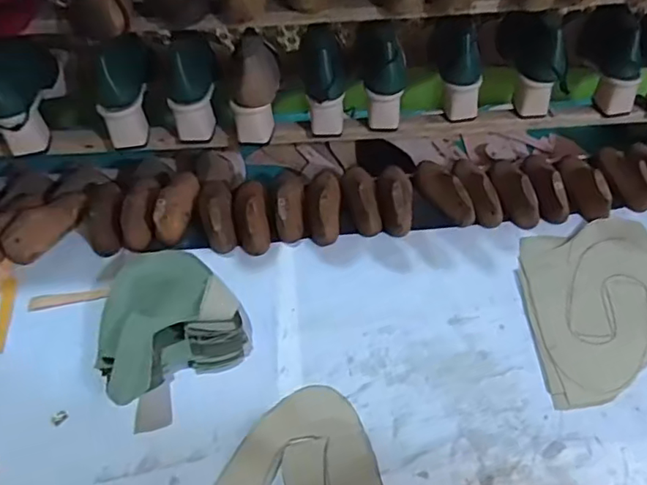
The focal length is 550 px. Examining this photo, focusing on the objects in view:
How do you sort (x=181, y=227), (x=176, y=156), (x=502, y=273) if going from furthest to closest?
(x=176, y=156), (x=181, y=227), (x=502, y=273)

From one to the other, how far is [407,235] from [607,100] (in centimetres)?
36.3

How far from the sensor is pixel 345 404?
2.216ft

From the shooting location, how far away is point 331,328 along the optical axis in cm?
74.2

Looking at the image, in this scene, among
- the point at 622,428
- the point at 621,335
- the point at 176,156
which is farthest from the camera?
the point at 176,156

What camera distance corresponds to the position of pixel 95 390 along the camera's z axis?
719 mm

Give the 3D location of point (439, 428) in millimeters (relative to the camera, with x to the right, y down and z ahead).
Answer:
(138, 221, 646)

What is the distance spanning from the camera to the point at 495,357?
0.69 m

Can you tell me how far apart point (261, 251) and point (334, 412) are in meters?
0.26

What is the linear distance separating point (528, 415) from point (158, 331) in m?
0.46

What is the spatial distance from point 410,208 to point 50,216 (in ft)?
1.73

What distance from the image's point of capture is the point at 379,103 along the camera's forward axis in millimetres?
788

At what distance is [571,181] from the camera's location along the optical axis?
81.6 centimetres

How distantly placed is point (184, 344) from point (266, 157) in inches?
20.44

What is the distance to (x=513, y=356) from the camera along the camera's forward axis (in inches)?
27.22

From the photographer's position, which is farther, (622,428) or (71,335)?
(71,335)

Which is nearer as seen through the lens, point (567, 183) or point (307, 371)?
point (307, 371)

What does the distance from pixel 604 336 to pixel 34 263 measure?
31.47 inches

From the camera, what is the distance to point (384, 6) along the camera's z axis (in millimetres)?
656

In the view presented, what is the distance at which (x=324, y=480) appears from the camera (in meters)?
0.61

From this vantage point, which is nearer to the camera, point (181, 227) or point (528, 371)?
point (528, 371)

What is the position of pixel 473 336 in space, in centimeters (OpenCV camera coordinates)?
(19.9, 12.4, 71.8)

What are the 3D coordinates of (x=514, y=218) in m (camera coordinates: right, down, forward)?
(0.292, -0.037, 0.822)
